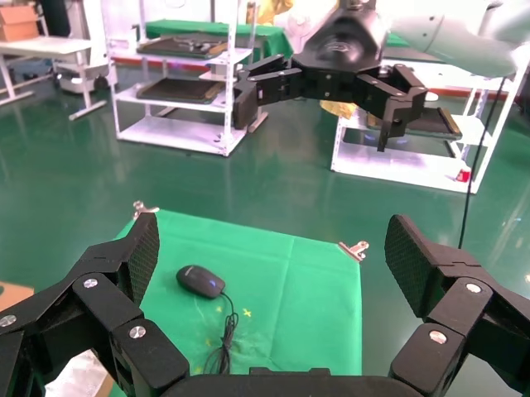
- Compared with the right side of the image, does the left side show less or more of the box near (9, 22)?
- more
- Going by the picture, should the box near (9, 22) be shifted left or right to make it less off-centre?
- right
